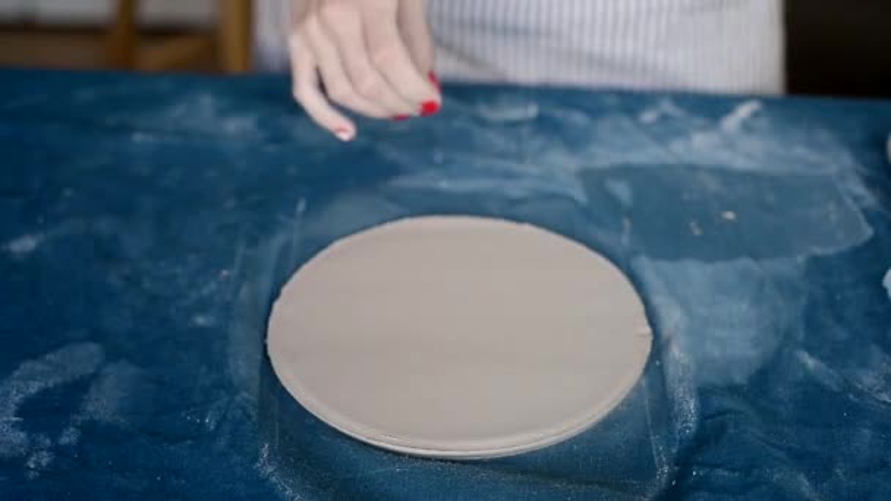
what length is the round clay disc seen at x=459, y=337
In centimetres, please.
From one end to the other, the round clay disc seen at x=459, y=337 is roughly 22.0 centimetres.

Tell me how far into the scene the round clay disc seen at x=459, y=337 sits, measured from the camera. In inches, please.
From the lens, the round clay disc seen at x=459, y=337 is about 33.2 inches away.

